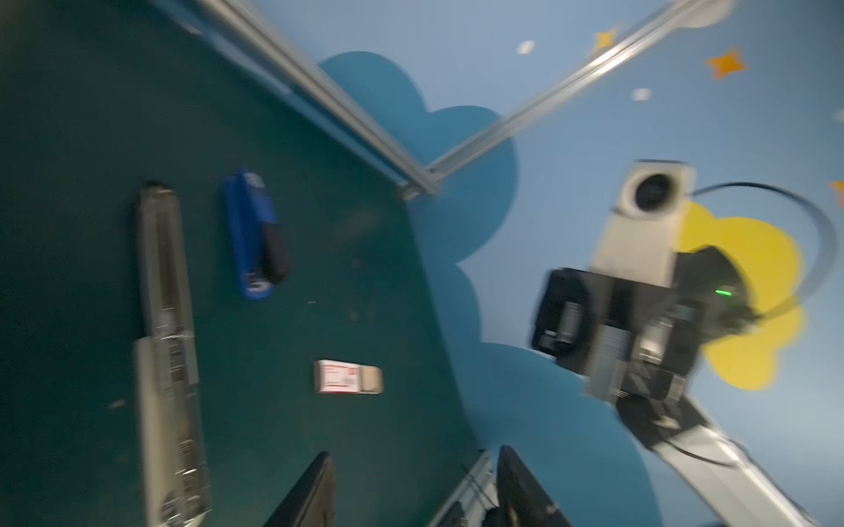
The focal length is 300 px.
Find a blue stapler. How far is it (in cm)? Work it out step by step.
Location: (262, 266)
Opposite edges: (237, 173), (268, 294)
Size in pixels = √((268 - 237)² + (294 - 173)²) = 125 px
Physical size ≈ 14.2 cm
Depth = focal length × physical size / size in pixels = 300 × 14.2 / 125 = 34.1 cm
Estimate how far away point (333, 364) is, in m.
0.401
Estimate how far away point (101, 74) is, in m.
0.287
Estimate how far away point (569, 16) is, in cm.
56.0
